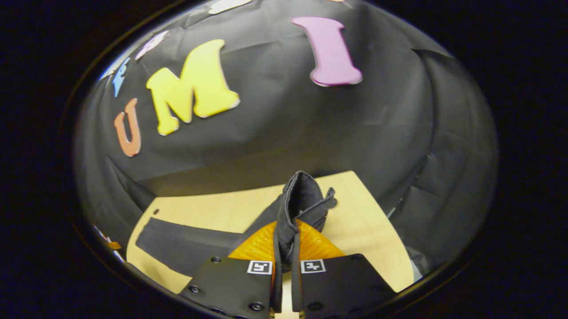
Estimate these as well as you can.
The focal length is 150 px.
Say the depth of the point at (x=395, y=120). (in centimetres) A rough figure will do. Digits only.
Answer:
40
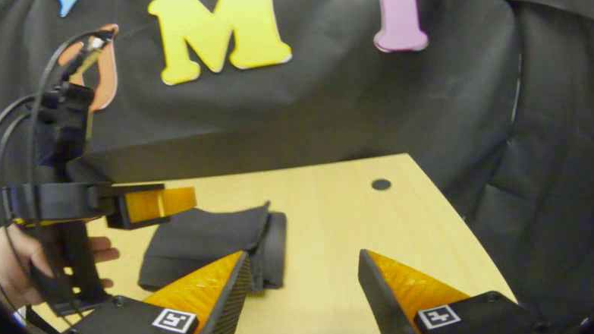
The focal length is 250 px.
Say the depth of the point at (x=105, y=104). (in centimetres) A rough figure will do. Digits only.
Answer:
60
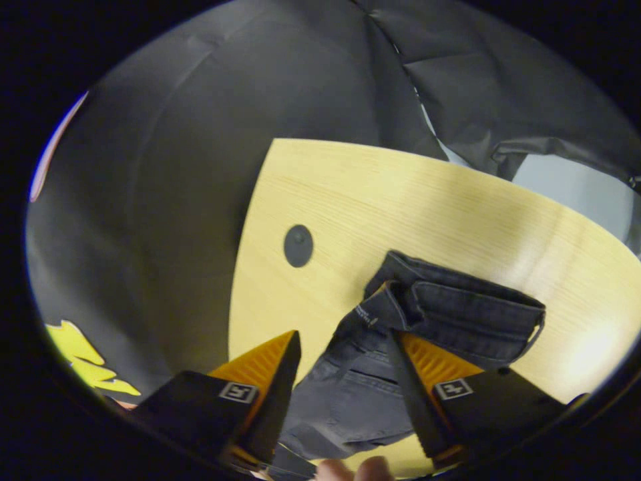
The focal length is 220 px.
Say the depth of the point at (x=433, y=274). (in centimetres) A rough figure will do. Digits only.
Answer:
15
